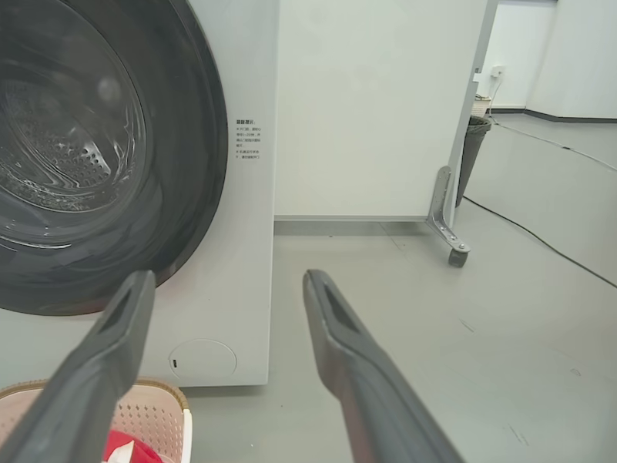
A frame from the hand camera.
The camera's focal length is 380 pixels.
**Estimate the distance that separates the surface at <428, 337> and the basket @ <151, 416>. I need it in mm.**
568

**Camera distance of the basket @ <151, 416> in mm?**
474

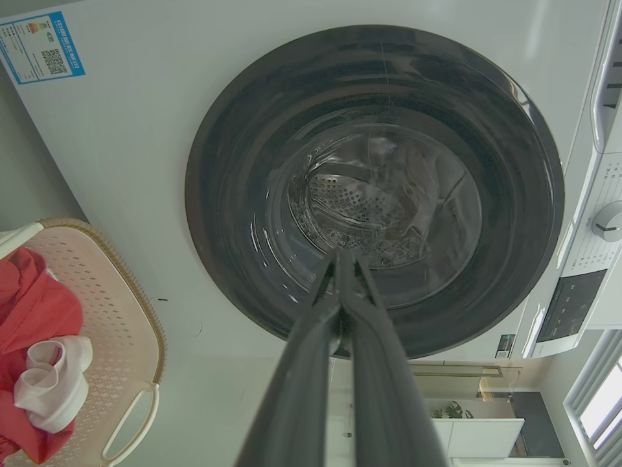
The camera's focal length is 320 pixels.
**Estimate the distance that separates the surface at <346, 53> and the washing machine @ <137, 162>. I need it in mm.**
299

**Camera distance of the washing machine @ <137, 162> in mm?**
431

